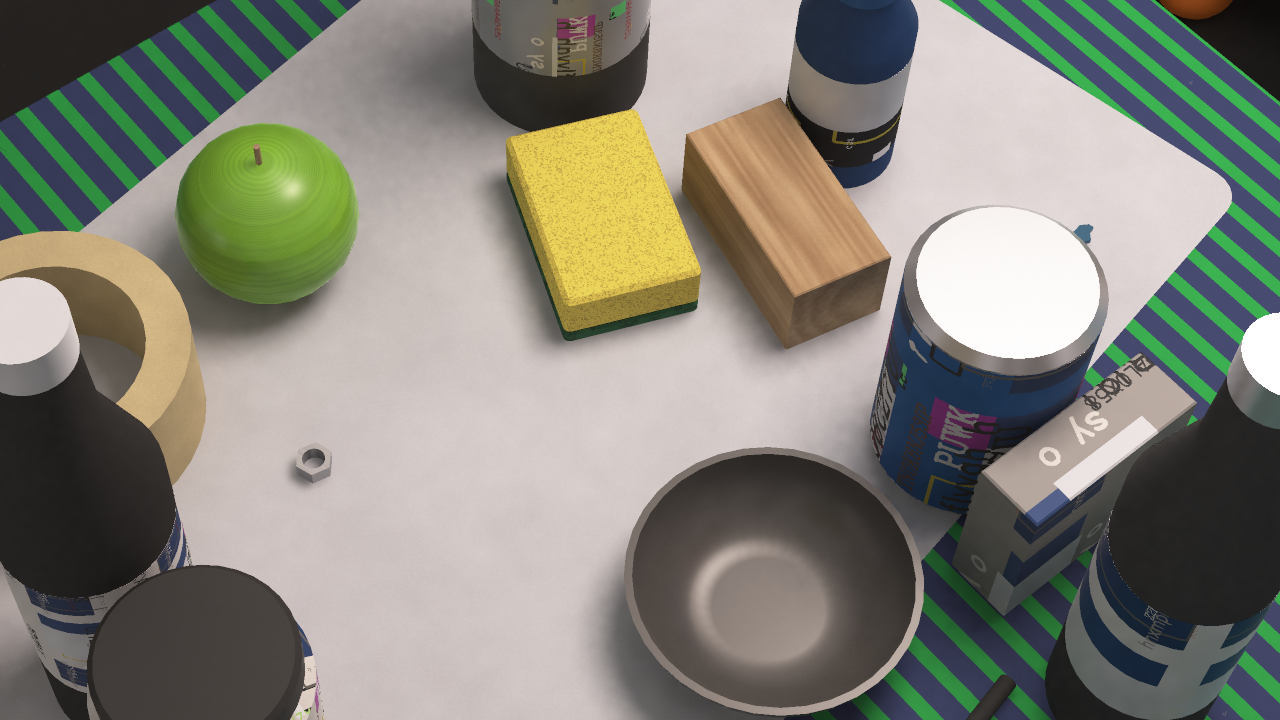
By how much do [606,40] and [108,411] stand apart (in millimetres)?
318

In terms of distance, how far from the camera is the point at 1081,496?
0.838 metres

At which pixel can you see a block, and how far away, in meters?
(784, 223), 0.933 meters

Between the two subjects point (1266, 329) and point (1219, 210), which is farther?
point (1219, 210)

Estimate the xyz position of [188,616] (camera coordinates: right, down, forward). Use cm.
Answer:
(-14.2, 8.1, 73.3)

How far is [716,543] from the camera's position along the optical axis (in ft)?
2.925

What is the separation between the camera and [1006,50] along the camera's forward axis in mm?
1038

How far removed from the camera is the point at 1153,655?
0.783m

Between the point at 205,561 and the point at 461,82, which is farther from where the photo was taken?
the point at 461,82

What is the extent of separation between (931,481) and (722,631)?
9.9cm

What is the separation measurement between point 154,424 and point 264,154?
0.118m

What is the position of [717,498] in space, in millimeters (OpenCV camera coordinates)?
(30, 53, 891)

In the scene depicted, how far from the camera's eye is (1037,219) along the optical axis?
85.0 centimetres

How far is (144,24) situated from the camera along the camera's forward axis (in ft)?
4.407

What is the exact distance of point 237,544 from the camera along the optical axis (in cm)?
89.0

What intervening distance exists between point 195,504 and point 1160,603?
1.213 ft

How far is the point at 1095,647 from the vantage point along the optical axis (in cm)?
80.7

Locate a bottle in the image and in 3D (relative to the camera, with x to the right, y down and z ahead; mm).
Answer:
(72, 489), at (-173, 40, 712)
